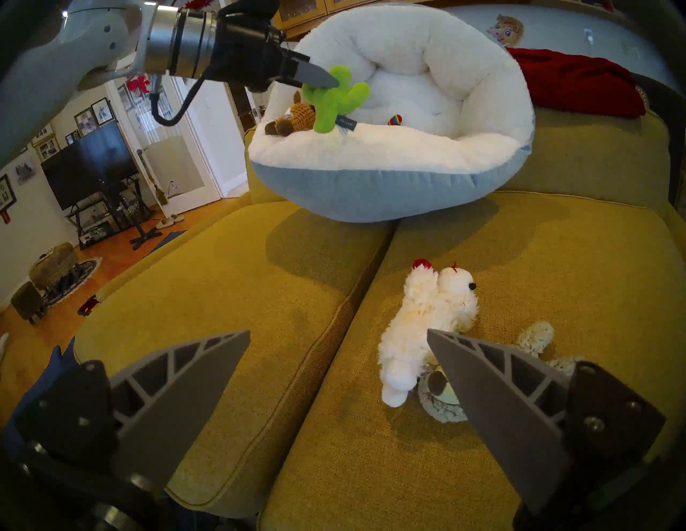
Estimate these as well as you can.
**The spot at 130,212 is how far from the camera?**
~3.28m

**Report the depth value at the spot at 435,307.**
~0.25m

**Which is further off, the spot at 95,179 or the spot at 269,220?**
The spot at 95,179

